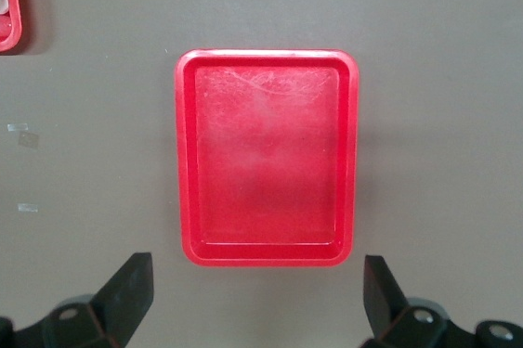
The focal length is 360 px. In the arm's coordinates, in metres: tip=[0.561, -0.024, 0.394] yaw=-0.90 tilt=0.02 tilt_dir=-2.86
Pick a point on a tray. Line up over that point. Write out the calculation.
Tray: at (186, 159)
Where the gripper would land: (277, 137)
Offset right in the image ≈ -0.137 m
Offset up in the image ≈ -0.028 m
Image right, in the arm's axes = (cos(yaw), sin(yaw)) = (cos(-0.90), sin(-0.90)) = (0.622, -0.783)
Image up, in the arm's axes = (-sin(yaw), cos(yaw)) = (0.783, 0.622)
Move = offset right × image right + offset up × image up = -0.137 × (0.622, -0.783) + (-0.028) × (0.783, 0.622) = (-0.107, 0.090) m
Goal = tip + move = (0.561, -0.024) + (-0.107, 0.090) = (0.454, 0.066) m
Length of the move = √((-0.107)² + 0.090²) = 0.140 m
Lined up before the move (within 0.02 m)? 0.140 ≥ 0.02, so no
